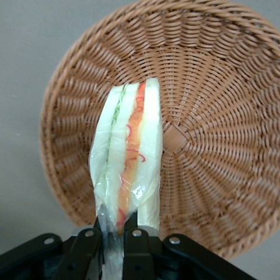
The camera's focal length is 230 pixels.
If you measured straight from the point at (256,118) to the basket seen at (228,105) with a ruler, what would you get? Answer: around 3.9 cm
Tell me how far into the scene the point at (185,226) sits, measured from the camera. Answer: around 28.8 cm
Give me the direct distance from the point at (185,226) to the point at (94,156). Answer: around 18.6 cm
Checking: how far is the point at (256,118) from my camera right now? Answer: around 27.2 cm
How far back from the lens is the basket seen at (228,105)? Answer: around 26.6 cm
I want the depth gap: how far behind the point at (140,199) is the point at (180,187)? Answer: around 14.3 cm
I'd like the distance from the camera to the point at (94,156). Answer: around 15.7 cm
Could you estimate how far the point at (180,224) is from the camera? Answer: around 29.0 cm
